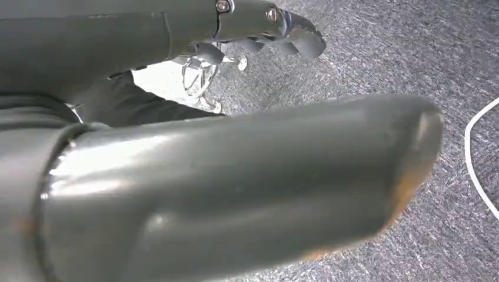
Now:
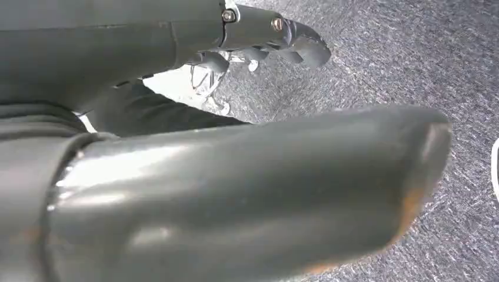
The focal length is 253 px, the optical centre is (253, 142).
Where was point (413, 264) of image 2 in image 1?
[398, 246]
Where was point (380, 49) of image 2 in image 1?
[361, 43]
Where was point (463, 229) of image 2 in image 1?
[442, 208]
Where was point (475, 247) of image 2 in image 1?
[453, 224]
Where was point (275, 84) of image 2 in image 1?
[264, 82]
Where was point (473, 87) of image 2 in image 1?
[446, 75]
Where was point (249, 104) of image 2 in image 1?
[240, 103]
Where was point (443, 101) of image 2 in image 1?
[420, 90]
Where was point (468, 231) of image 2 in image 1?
[446, 210]
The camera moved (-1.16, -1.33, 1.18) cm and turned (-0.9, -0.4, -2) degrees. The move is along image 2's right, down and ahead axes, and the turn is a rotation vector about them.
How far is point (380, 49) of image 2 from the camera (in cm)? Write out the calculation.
Match in image 1: (361, 43)
Lens distortion: small
Corrected for the turn = (361, 43) rotated by (0.9, 0.4, 2) degrees = (367, 42)
Parallax in x = 367 - 380 = -13 px
Pixels from centre = 367 - 253 = 114 px
Depth = (focal length · move right - pixels from centre · move ahead) / parallax = (253 · (-1.16) - 114 · 1.18) / (-13) = (-293.48 - 134.52) / (-13) = -428 / (-13) = 32.9 cm
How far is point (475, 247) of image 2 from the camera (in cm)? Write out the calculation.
Match in image 1: (453, 224)
Lens distortion: small
Corrected for the turn = (453, 224) rotated by (0.9, 0.4, 2) degrees = (452, 227)
Parallax in x = 452 - 475 = -23 px
Pixels from centre = 452 - 253 = 199 px
Depth = (focal length · move right - pixels from centre · move ahead) / parallax = (253 · (-1.16) - 199 · 1.18) / (-23) = (-293.48 - 234.82) / (-23) = -528.3 / (-23) = 23.0 cm
